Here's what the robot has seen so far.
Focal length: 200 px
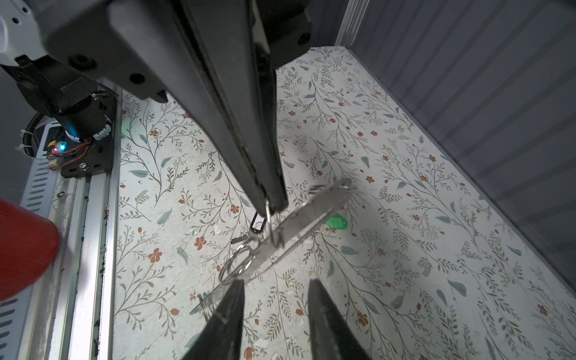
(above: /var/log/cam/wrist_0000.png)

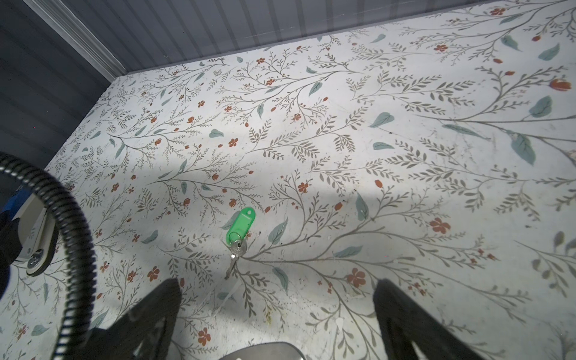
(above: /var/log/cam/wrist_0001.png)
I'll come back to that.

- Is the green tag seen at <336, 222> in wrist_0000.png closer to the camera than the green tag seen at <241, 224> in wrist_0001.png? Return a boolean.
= false
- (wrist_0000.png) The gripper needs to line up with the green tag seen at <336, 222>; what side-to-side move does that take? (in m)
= right by 0.110
